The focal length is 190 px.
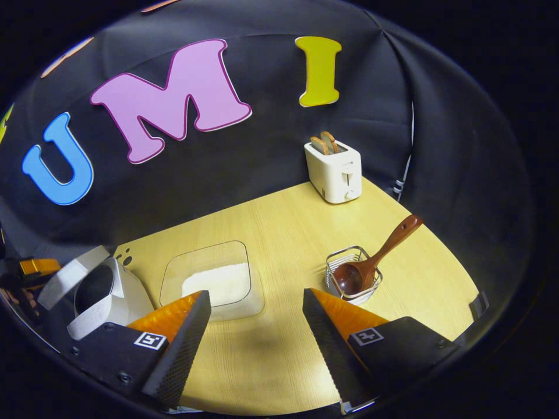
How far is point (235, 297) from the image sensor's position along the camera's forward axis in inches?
14.30

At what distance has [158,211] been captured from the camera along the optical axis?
563 millimetres

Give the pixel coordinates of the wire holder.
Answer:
[353, 273]

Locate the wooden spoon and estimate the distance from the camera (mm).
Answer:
(375, 258), 261 mm

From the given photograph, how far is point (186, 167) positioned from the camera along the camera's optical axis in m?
0.49

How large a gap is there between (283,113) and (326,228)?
1.283ft

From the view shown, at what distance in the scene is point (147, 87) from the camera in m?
0.26

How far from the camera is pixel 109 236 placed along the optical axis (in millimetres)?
518

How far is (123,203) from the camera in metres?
0.46

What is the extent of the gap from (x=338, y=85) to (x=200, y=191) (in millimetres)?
611

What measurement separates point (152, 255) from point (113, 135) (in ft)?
1.58

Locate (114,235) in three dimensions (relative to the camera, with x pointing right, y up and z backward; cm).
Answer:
(-64.7, -11.4, -52.7)

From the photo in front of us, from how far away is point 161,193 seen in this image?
51.4 centimetres

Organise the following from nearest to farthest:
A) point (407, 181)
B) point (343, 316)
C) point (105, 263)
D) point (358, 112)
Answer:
1. point (343, 316)
2. point (105, 263)
3. point (358, 112)
4. point (407, 181)

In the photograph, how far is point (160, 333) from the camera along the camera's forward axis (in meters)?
0.06

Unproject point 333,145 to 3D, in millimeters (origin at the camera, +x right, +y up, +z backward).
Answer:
(177, 224, -545)

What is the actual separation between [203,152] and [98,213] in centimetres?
45.6

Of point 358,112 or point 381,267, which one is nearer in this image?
point 381,267

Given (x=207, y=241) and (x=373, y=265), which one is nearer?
(x=373, y=265)
